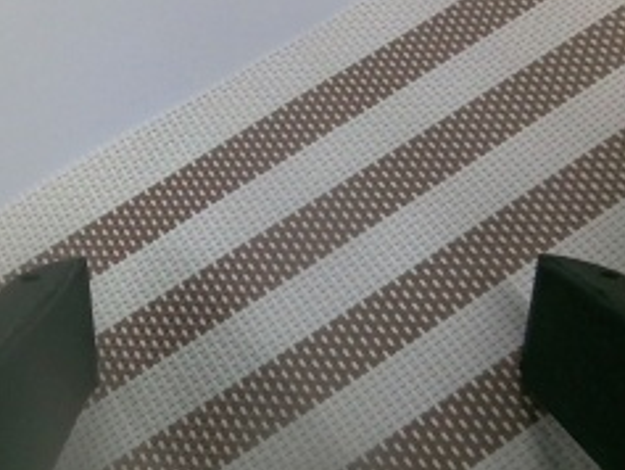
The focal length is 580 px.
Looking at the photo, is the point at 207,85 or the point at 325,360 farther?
the point at 207,85

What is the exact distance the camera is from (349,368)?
107 mm

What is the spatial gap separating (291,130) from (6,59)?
75 mm

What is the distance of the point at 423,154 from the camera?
4.81 inches

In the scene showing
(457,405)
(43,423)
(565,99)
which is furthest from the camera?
(565,99)

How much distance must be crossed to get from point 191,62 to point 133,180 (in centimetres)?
3.3

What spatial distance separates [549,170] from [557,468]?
5.6cm

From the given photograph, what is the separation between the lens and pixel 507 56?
5.13 inches

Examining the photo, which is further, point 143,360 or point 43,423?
point 143,360

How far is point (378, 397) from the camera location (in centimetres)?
10.4

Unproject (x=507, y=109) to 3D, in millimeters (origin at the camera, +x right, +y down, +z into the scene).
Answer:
(40, -26, 125)

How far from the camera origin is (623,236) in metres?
0.114

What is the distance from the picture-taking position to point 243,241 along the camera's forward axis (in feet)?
0.381

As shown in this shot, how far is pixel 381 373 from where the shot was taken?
0.106 m

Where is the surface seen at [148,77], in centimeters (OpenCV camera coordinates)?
(-3.9, -3.7, 13.3)

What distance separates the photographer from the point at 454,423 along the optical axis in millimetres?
102

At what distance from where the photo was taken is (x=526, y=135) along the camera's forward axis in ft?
0.403

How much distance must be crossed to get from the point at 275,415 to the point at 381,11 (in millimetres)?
94

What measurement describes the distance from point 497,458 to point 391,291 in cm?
3.4

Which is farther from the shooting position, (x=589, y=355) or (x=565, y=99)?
(x=565, y=99)

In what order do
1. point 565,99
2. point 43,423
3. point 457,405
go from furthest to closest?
point 565,99
point 457,405
point 43,423

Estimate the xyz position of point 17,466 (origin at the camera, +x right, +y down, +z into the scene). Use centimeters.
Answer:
(-3.5, 2.8, 6.4)

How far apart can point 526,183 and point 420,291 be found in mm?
31
